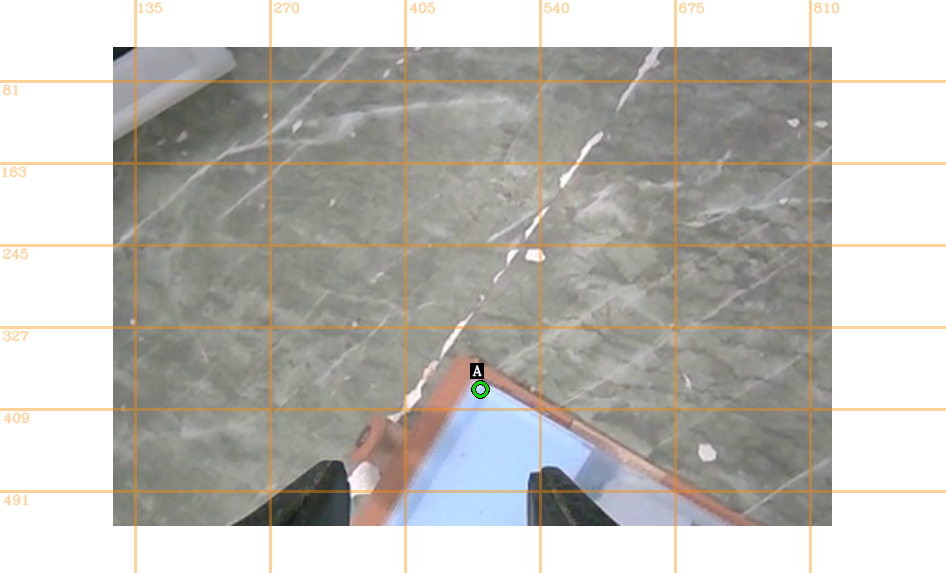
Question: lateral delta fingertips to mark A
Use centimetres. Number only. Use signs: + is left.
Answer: -0.9

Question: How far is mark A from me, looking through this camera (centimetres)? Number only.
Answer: 31.6

